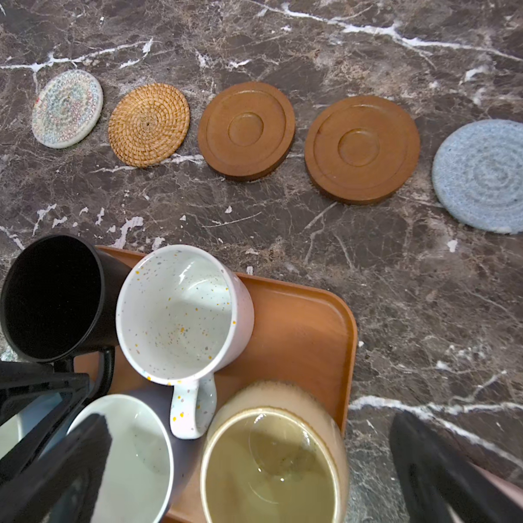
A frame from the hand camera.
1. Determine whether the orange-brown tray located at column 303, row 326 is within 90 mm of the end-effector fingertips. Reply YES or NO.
NO
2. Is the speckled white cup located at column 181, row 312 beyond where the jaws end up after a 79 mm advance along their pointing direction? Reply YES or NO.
YES
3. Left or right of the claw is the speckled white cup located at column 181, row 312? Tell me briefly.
Left, as far as I can tell.
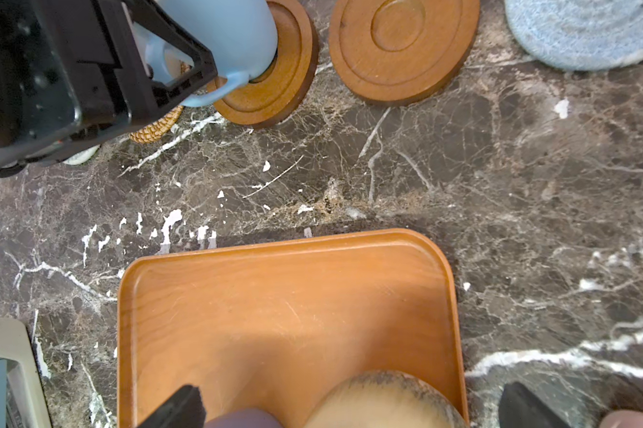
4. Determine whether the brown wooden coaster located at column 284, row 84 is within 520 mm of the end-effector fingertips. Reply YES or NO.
YES
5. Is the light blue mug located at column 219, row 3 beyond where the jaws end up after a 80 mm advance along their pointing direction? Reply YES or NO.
YES
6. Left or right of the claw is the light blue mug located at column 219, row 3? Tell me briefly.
Left, as far as I can tell.
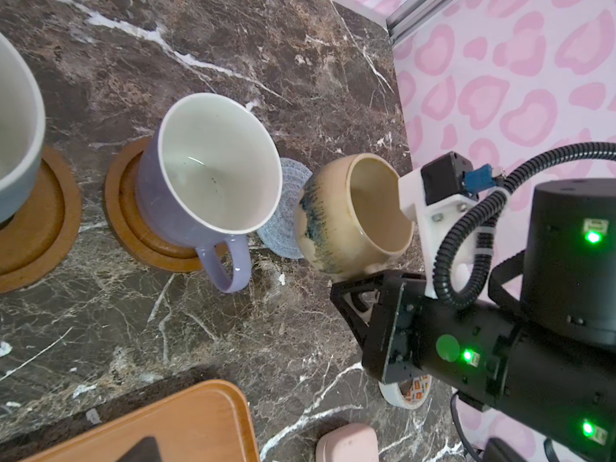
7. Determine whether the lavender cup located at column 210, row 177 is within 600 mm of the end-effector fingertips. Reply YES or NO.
YES
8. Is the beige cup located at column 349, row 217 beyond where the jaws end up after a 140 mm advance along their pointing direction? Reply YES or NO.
YES
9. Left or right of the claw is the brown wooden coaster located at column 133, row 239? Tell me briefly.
Left, as far as I can tell.
